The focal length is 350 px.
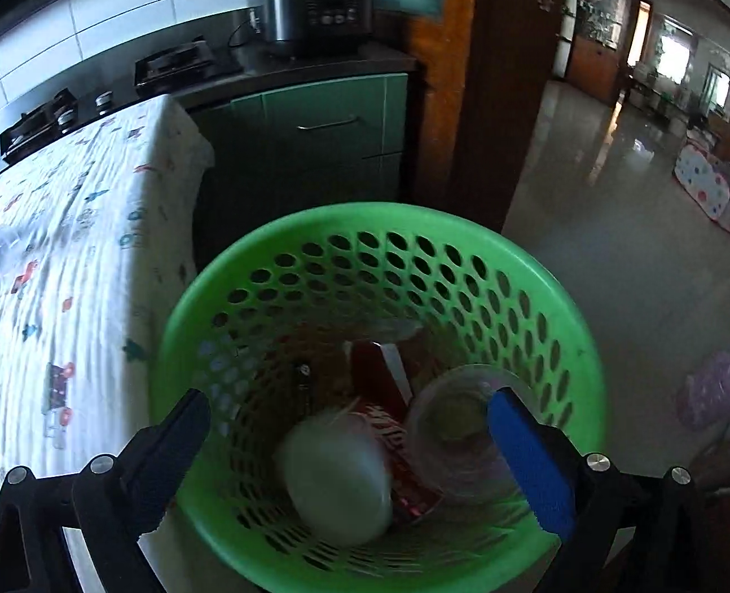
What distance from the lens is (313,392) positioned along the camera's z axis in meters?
0.307

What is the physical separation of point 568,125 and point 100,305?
133.70 inches

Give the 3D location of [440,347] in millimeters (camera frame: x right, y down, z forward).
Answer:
(71, 48, 320)

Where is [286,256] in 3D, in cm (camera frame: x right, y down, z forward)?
(-6.0, -3.1, 26.3)

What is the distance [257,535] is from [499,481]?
0.514 feet

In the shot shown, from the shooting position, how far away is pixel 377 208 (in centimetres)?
26.3

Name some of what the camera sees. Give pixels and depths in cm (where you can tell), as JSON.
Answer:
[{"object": "round green perforated plastic basket", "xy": [461, 249], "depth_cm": 26.4}, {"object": "white round plastic lid", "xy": [334, 481]}]

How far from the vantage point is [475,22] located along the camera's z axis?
19.09 inches

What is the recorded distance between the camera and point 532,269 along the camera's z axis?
0.230 m

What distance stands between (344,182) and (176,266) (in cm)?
60.0

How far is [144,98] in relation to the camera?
1.682ft

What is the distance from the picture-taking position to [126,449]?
6.8cm

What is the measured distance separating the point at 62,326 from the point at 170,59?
30.71 inches

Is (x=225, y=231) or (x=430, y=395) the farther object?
(x=225, y=231)

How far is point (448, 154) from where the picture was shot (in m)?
0.739

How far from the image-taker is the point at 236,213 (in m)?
0.747

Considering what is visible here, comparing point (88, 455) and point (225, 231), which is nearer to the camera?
point (88, 455)

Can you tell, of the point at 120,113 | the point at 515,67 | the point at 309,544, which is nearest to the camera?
the point at 309,544
